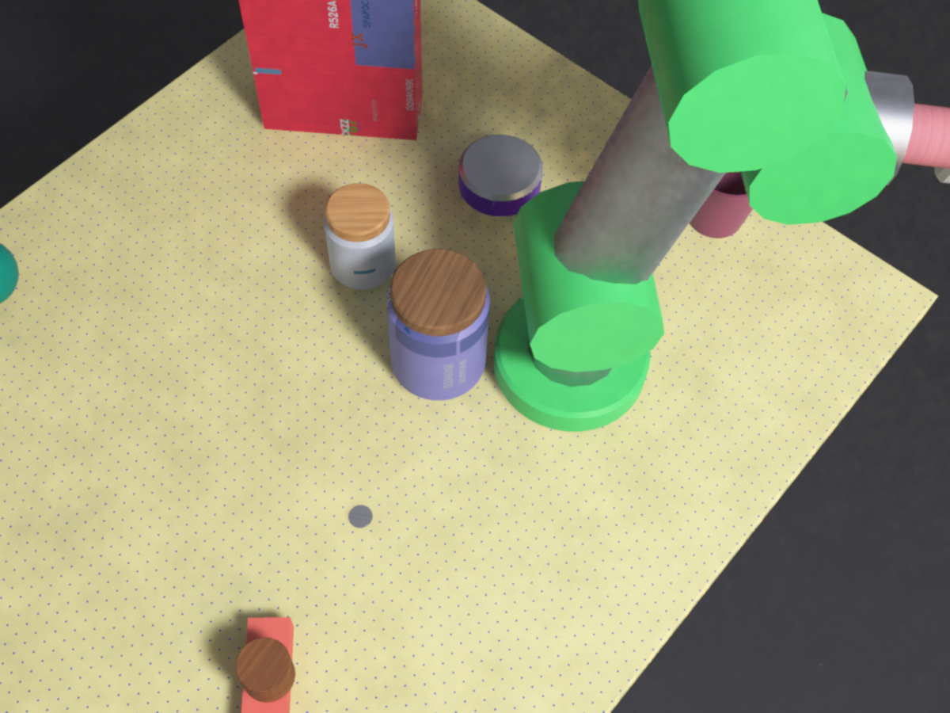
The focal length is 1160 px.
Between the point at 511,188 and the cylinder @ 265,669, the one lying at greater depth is the point at 511,188.
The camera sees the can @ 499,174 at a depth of one hundred seventeen centimetres.
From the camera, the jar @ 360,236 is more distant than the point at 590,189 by nineteen centimetres.
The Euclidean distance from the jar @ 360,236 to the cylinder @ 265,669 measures thirty-nine centimetres.
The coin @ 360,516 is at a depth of one hundred two centimetres.
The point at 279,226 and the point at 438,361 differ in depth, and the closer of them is the point at 438,361.
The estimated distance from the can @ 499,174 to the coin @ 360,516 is thirty-eight centimetres.
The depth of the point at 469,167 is one hundred seventeen centimetres.
